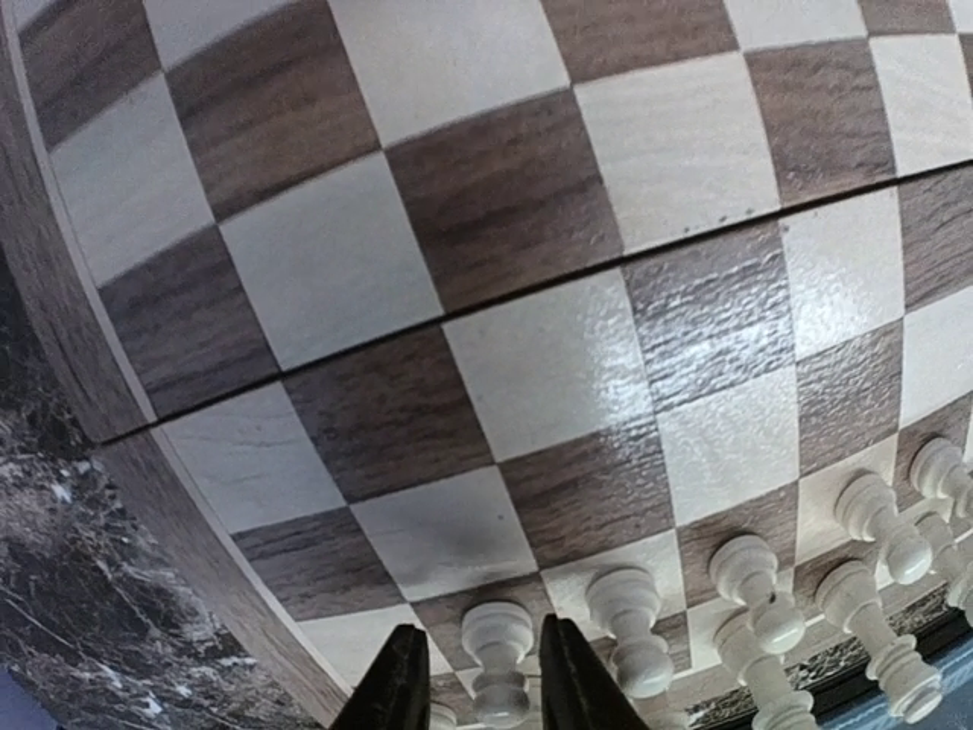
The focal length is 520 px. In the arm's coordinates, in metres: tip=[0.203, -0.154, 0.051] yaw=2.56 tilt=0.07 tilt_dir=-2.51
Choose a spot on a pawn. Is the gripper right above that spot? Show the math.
Pawn: at (497, 630)
Spot straight below the gripper: (483, 588)
Error right in the picture ≈ 0.003 m
Error up in the picture ≈ -0.009 m
Picture right, in the arm's axes = (cos(yaw), sin(yaw)) = (cos(2.56), sin(2.56)) = (-0.836, 0.549)
Picture up, in the arm's axes = (-sin(yaw), cos(yaw)) = (-0.549, -0.836)
Move = error right * picture right + error up * picture up = 0.003 * (-0.836, 0.549) + (-0.009) * (-0.549, -0.836) = (0.002, 0.009) m
New position = tip + move = (0.203, -0.154) + (0.002, 0.009) = (0.205, -0.145) m
Length of the move = sqrt(0.002^2 + 0.009^2) = 0.009 m
Lined up (within 0.02 m)? 0.009 < 0.02, so yes
